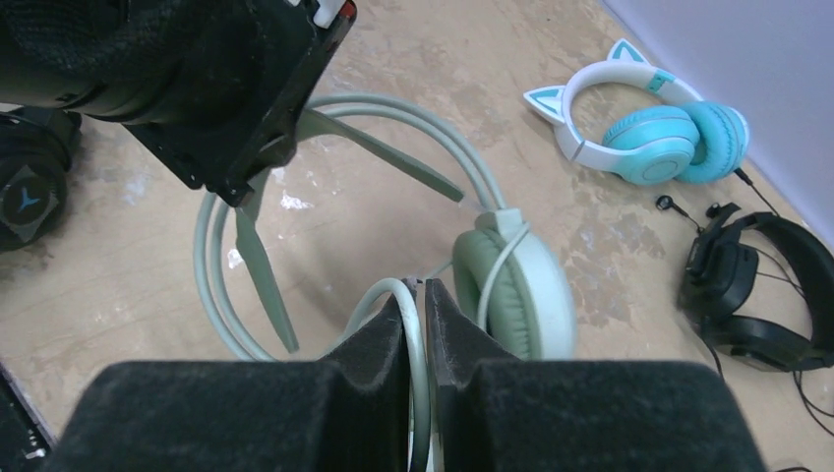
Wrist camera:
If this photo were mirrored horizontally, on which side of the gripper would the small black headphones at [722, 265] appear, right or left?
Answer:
left
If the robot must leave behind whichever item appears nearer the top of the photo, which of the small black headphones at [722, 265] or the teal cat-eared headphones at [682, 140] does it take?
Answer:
the small black headphones
